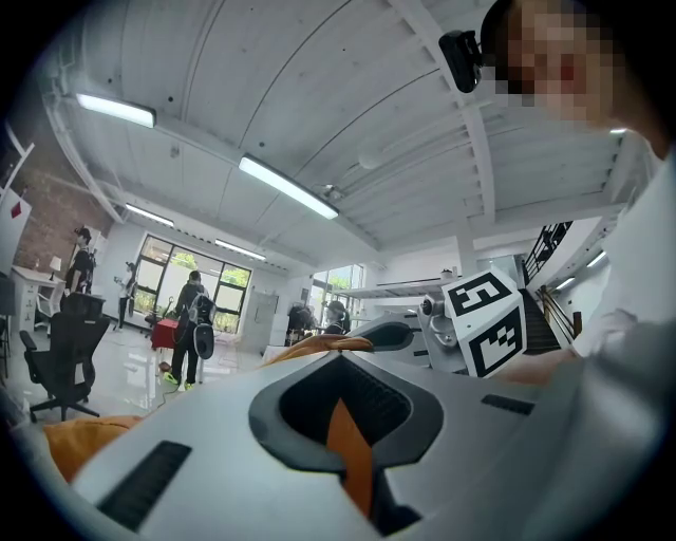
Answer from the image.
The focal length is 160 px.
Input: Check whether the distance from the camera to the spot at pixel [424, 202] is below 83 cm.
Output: Nope
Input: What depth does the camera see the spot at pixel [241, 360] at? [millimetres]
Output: Roughly 3444 mm from the viewpoint.
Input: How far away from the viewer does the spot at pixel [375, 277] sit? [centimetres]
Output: Around 700.4 cm.
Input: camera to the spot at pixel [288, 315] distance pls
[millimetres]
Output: Looks like 5410 mm.
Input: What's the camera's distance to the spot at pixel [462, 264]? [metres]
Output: Approximately 1.910 m.
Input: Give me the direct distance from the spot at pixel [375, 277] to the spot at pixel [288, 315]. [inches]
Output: About 156.5 in, straight-line.
